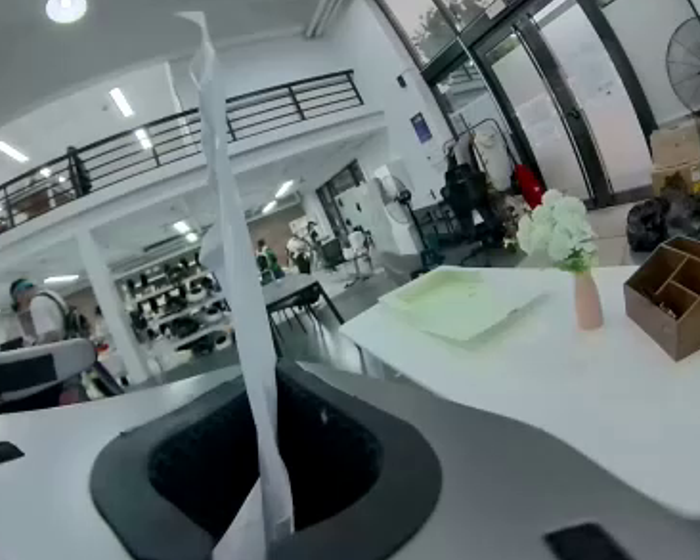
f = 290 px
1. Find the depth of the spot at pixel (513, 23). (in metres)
2.50
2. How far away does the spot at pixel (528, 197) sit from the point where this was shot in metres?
3.29
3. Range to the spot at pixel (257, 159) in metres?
3.88
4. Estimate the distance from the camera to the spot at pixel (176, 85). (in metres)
3.52
